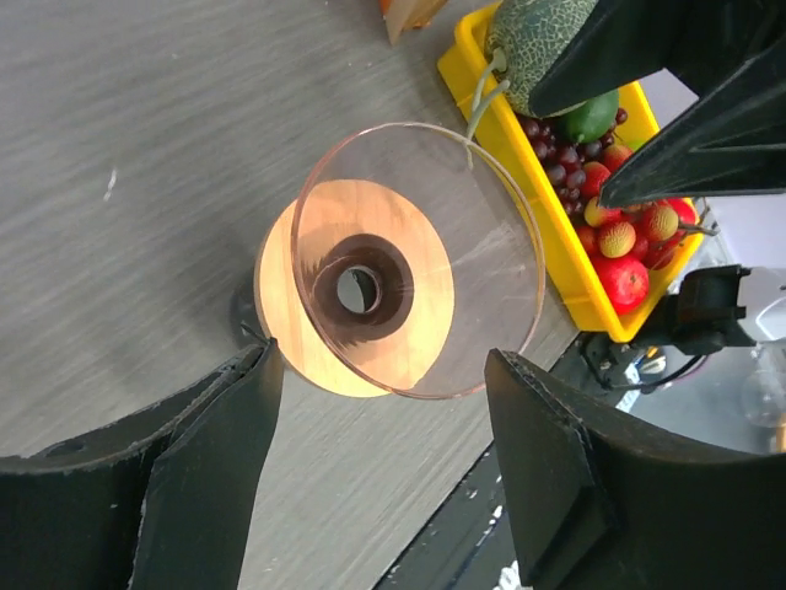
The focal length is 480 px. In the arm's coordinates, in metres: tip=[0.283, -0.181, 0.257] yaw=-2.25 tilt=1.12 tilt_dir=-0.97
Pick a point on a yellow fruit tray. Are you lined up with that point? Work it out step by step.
Yellow fruit tray: at (500, 134)
Where the gripper would land if it went straight down: (217, 369)
Error right in the image ≈ 0.249 m
Error up in the image ≈ 0.231 m
Image right, in the arm's axes = (cos(yaw), sin(yaw)) = (cos(-2.25), sin(-2.25)) = (-0.628, -0.778)
Image up, in the arm's axes = (-sin(yaw), cos(yaw)) = (0.778, -0.628)
Move = error right × image right + error up × image up = 0.249 × (-0.628, -0.778) + 0.231 × (0.778, -0.628) = (0.023, -0.339) m
New position = tip + move = (0.283, -0.181) + (0.023, -0.339) = (0.306, -0.520) m
Distance to move = √(0.023² + (-0.339)²) = 0.340 m
Lined up (within 0.02 m)? 0.340 ≥ 0.02, so no
